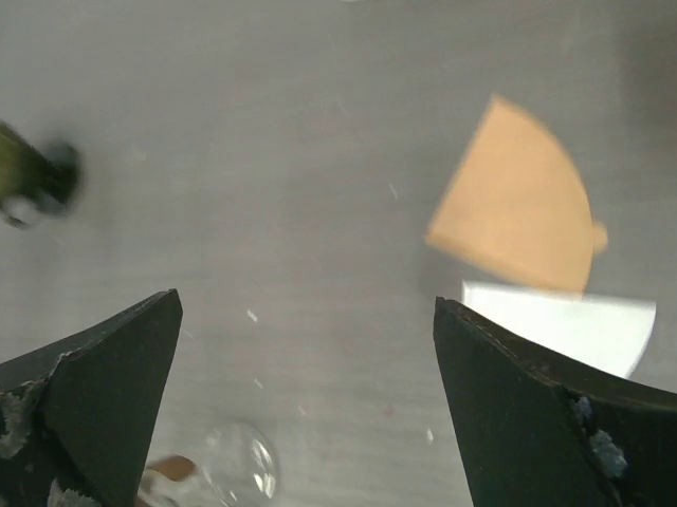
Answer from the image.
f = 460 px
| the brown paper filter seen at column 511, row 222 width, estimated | 11.0 cm |
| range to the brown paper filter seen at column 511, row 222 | 32.7 cm |
